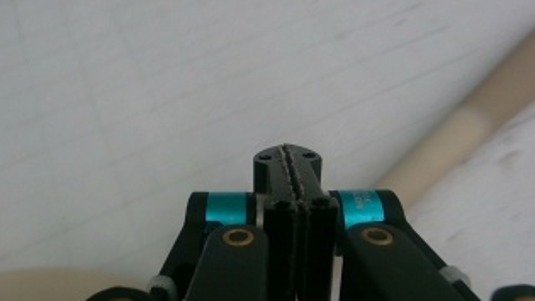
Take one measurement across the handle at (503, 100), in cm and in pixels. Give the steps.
Actual size ≈ 2.0 cm
Endpoints: (483, 78), (516, 115)
Size in the image = √((516 - 483)² + (115 - 78)²) = 50 px
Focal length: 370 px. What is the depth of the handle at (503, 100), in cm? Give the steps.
Distance = focal length × actual size / size in the image = 370 × 2.0 / 50 = 14.8 cm
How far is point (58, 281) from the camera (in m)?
0.10
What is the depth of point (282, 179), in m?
0.09
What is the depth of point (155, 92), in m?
0.17
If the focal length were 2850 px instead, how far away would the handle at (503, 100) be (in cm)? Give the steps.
Distance = focal length × actual size / size in the image = 2850 × 2.0 / 50 = 114.0 cm
